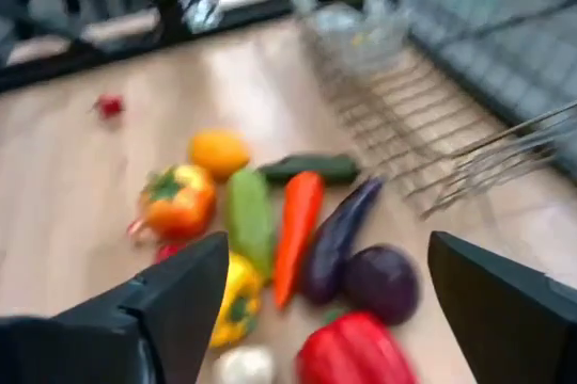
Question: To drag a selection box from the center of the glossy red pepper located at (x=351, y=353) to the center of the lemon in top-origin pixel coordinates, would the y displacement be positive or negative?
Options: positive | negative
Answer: negative

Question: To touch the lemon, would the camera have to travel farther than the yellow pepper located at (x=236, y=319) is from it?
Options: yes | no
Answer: yes

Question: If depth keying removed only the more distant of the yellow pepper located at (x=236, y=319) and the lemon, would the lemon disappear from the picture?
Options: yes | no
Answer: yes

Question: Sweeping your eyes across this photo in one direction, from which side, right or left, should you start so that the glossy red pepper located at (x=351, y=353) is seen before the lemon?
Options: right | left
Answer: right

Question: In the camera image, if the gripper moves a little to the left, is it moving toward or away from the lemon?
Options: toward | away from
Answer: toward

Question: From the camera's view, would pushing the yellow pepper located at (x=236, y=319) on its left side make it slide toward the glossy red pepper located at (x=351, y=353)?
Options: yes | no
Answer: yes

